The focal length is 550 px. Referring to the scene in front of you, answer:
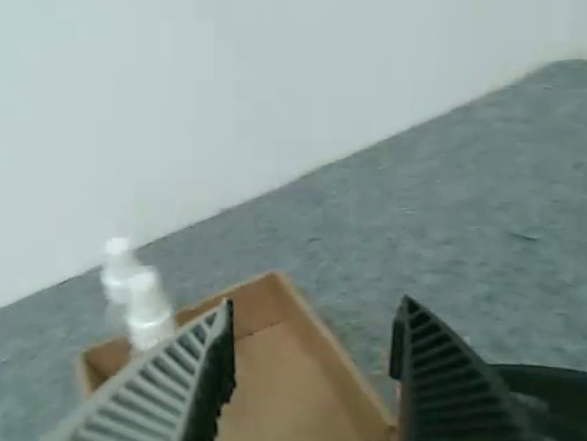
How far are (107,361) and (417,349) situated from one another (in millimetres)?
327

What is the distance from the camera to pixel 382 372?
36.4 centimetres

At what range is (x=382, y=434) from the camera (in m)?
0.299

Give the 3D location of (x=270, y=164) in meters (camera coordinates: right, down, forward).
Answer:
(-0.025, -0.059, 0.582)

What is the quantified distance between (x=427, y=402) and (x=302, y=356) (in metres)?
0.300

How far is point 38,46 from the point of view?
426 millimetres

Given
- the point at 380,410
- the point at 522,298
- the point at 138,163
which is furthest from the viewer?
the point at 138,163

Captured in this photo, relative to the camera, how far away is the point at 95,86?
18.21 inches

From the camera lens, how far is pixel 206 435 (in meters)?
0.101

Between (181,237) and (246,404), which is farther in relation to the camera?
(181,237)

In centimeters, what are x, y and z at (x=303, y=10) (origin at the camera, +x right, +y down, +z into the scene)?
(0.9, -19.4, 51.4)

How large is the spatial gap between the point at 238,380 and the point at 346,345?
77 mm

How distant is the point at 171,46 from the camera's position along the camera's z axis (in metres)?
0.475

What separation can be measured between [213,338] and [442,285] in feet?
1.057

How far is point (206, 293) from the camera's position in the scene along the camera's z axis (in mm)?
438

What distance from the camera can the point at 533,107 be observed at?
55.2cm

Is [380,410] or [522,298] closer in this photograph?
[380,410]
